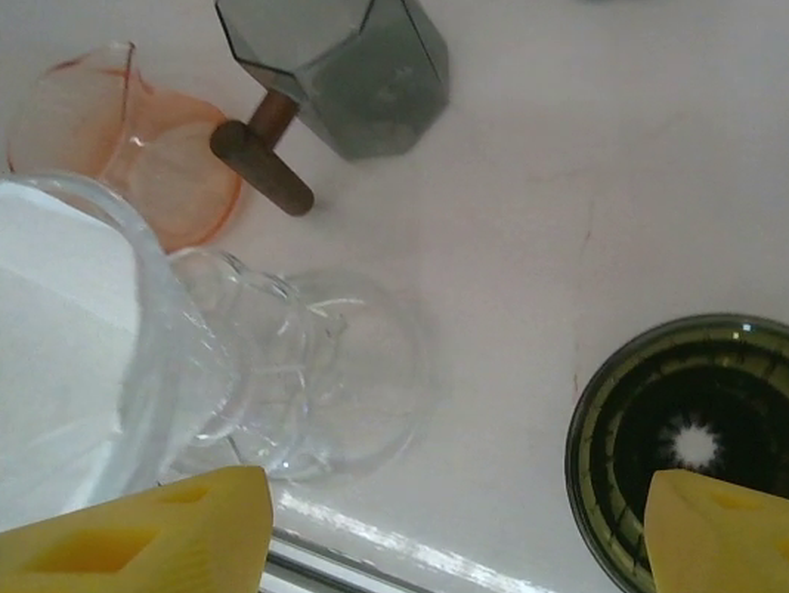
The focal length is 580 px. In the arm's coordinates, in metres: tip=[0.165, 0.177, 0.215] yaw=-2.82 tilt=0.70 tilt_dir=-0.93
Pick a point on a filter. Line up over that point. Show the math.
Filter: at (48, 342)
Where the gripper would land: (561, 433)
Gap right in the image ≈ -0.114 m
Gap up in the image ≈ 0.028 m
Image right, in the arm's axes = (cos(yaw), sin(yaw)) = (cos(-2.82), sin(-2.82)) = (-0.949, -0.316)
Image up, in the arm's axes = (-sin(yaw), cos(yaw)) = (0.316, -0.949)
Move = gap right * image right + gap up * image up = -0.114 * (-0.949, -0.316) + 0.028 * (0.316, -0.949) = (0.117, 0.009) m
New position = tip + move = (0.165, 0.177) + (0.117, 0.009) = (0.282, 0.186) m
Distance to move = sqrt(0.117^2 + 0.009^2) = 0.117 m
Lined up to begin with (within 0.02 m)? 0.117 >= 0.02, so no
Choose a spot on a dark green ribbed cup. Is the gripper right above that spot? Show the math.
Dark green ribbed cup: at (742, 453)
Where the gripper would land: (561, 433)
Gap right in the image ≈ 0.079 m
Gap up in the image ≈ -0.007 m
Image right, in the arm's axes = (cos(yaw), sin(yaw)) = (cos(-2.82), sin(-2.82)) = (-0.949, -0.316)
Image up, in the arm's axes = (-sin(yaw), cos(yaw)) = (0.316, -0.949)
Move = gap right * image right + gap up * image up = 0.079 * (-0.949, -0.316) + (-0.007) * (0.316, -0.949) = (-0.077, -0.018) m
New position = tip + move = (0.165, 0.177) + (-0.077, -0.018) = (0.088, 0.159) m
Distance to move = sqrt((-0.077)^2 + (-0.018)^2) = 0.079 m
Lined up (within 0.02 m)? 0.079 >= 0.02, so no
